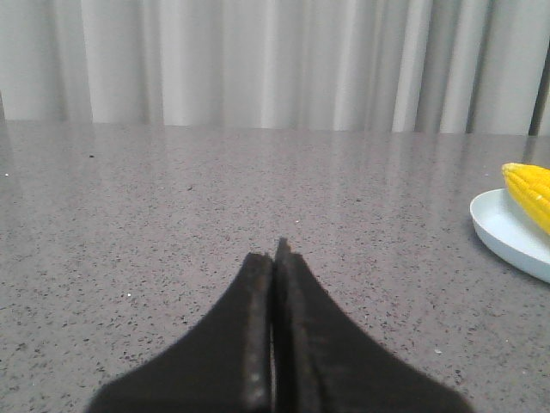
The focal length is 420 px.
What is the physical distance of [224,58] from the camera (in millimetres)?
739

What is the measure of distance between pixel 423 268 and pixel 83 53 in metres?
0.677

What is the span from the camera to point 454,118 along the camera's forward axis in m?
0.763

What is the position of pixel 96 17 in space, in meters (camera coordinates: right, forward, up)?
(-0.296, 0.701, 0.280)

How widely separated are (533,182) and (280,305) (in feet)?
1.179

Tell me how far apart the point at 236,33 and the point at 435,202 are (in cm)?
45.9

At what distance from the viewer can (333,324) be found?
0.081m

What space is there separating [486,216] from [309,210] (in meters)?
0.163

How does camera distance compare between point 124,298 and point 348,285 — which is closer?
point 124,298

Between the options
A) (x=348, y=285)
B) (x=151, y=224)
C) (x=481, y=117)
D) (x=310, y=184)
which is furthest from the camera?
(x=481, y=117)

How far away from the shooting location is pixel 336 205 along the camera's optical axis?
0.428 m

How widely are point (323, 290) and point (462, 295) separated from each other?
22.6 cm

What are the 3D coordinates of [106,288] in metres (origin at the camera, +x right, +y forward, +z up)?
(-0.113, 0.282, -0.067)

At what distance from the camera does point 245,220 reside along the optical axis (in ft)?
1.270

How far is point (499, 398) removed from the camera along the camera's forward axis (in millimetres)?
206

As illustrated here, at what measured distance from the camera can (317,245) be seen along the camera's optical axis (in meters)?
0.346

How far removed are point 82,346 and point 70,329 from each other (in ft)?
0.059

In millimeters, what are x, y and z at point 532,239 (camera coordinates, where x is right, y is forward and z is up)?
(219, 363, -45)

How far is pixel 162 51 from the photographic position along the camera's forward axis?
2.396 ft

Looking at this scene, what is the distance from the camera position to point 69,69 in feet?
2.462

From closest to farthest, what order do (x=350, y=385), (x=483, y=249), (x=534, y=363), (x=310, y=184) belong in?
(x=350, y=385)
(x=534, y=363)
(x=483, y=249)
(x=310, y=184)

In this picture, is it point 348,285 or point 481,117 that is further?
point 481,117

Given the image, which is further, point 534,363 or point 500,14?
point 500,14
